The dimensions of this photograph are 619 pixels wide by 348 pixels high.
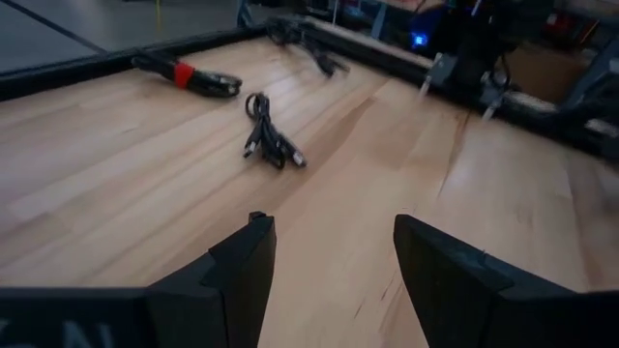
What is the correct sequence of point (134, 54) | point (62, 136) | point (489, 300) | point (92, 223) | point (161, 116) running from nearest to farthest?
point (489, 300), point (92, 223), point (62, 136), point (161, 116), point (134, 54)

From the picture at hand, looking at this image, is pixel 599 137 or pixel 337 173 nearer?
pixel 337 173

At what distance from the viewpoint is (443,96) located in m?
0.53

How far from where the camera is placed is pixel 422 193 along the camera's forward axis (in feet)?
1.04

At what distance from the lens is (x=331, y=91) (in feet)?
1.53

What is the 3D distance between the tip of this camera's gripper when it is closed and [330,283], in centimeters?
12.1

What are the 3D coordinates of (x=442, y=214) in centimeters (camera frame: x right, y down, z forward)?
(12.6, 3.5, 30.0)

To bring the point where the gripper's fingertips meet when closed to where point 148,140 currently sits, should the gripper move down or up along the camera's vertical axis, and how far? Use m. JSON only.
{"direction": "up", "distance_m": 0.054}

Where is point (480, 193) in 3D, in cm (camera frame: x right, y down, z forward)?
(18.4, 1.8, 33.9)

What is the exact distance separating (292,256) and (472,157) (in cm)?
29.2

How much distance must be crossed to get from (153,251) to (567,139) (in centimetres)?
58.5

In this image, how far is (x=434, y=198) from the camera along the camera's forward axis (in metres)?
0.32

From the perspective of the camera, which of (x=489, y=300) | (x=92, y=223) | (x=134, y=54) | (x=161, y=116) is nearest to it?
(x=489, y=300)

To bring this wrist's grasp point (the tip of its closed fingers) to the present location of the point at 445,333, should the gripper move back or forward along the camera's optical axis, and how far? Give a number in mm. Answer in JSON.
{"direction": "back", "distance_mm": 33}

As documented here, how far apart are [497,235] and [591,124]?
1.262ft

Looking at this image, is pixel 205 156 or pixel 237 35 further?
pixel 237 35

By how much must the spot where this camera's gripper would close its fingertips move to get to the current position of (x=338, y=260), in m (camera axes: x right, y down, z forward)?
(0.010, 0.043, 0.124)

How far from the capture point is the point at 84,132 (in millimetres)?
284

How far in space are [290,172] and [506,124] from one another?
0.41 metres

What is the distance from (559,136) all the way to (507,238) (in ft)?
1.01

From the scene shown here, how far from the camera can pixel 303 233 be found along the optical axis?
246 millimetres

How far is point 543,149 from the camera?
46.7cm

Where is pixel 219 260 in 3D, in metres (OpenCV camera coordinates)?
(-0.021, 0.019, 0.070)

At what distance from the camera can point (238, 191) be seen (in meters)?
0.27

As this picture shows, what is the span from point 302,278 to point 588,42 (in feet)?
8.25

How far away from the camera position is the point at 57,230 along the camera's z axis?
0.20 m
